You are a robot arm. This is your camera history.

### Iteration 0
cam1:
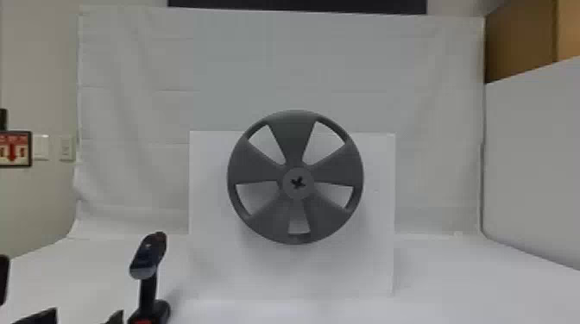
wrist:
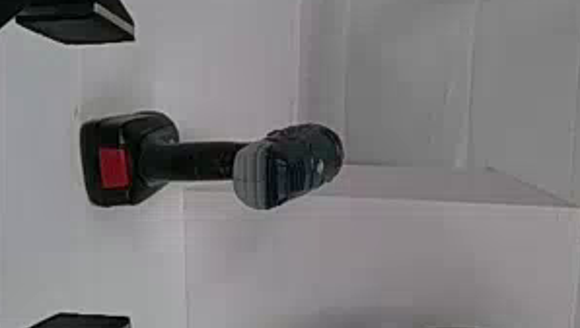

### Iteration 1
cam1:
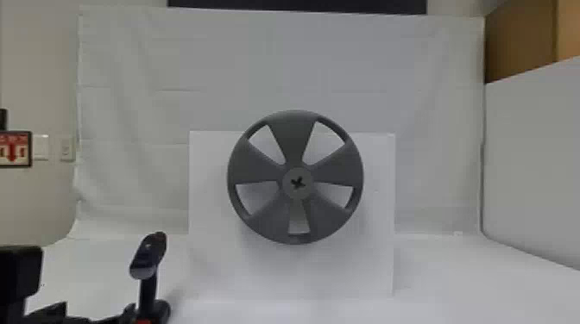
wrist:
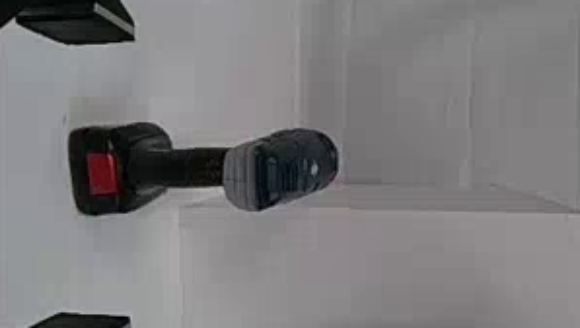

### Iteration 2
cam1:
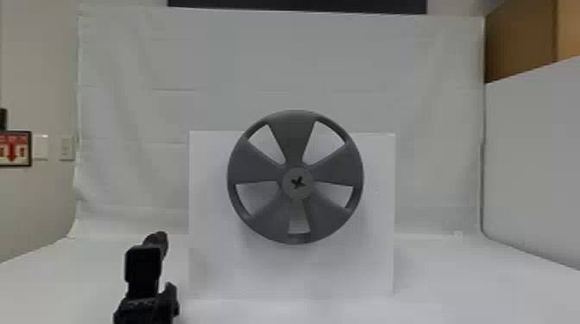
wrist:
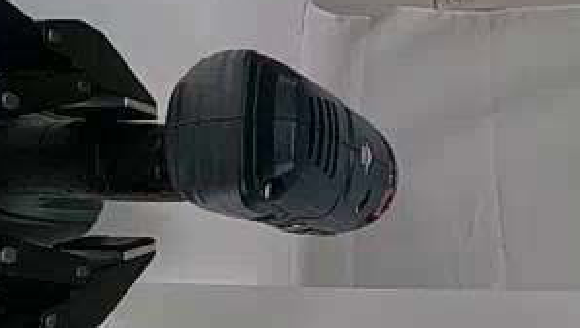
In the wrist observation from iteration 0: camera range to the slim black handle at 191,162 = 0.310 metres
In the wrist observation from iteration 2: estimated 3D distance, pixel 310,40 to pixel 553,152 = 0.573 metres
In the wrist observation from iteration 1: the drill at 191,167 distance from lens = 0.303 metres
